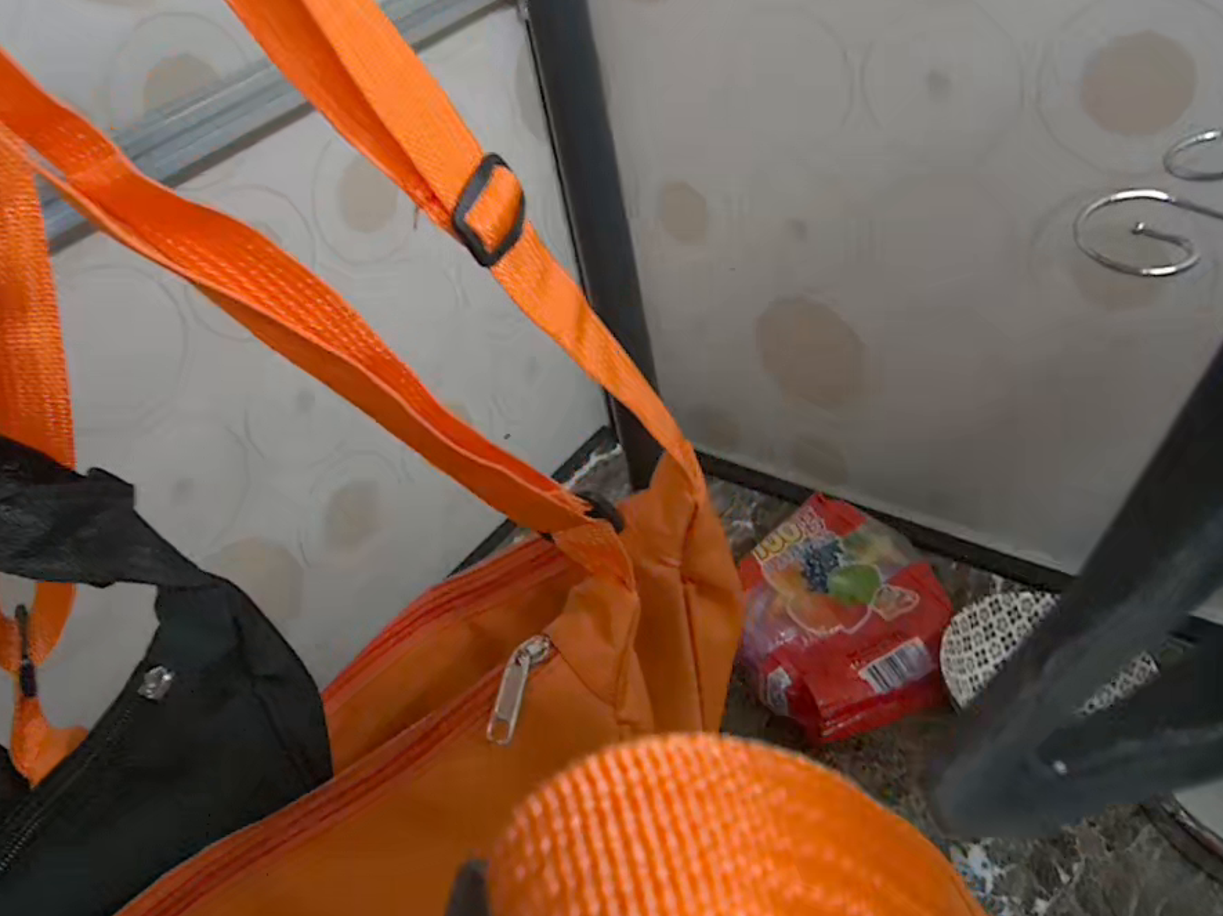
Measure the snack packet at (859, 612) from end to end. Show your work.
Physical size ≈ 14.9 cm
Endpoints: (771, 706), (915, 553)
Size in pixels = √((915 − 771)² + (706 − 553)²) = 210 px
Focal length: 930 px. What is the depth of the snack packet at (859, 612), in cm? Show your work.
Distance = focal length × physical size / size in pixels = 930 × 14.9 / 210 = 66.0 cm
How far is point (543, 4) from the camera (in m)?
0.32
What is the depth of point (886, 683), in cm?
58.7
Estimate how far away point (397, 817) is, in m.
0.31
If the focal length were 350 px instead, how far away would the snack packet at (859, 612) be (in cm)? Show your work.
Distance = focal length × physical size / size in pixels = 350 × 14.9 / 210 = 24.8 cm
